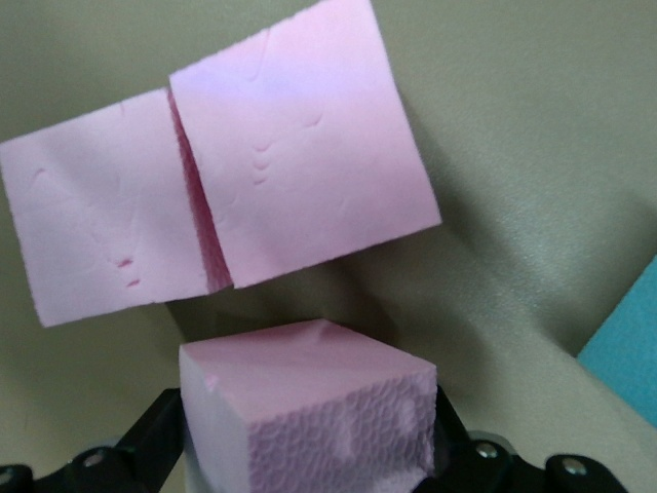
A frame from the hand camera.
Relative to the pink foam cube at pixel [97, 185], is the light blue block at pixel [619, 354] up or down in the image? Down
The pink foam cube at pixel [97, 185] is where the light blue block at pixel [619, 354] has to end up. Which way does it move, left or right? Left
In the camera view, which way is the pink block at pixel [313, 175] from the pink foam cube at pixel [97, 185]: left or right? Right
In the camera frame, which vertical direction should the end effector take to move toward the pink block at pixel [313, 175]: up or down? Up
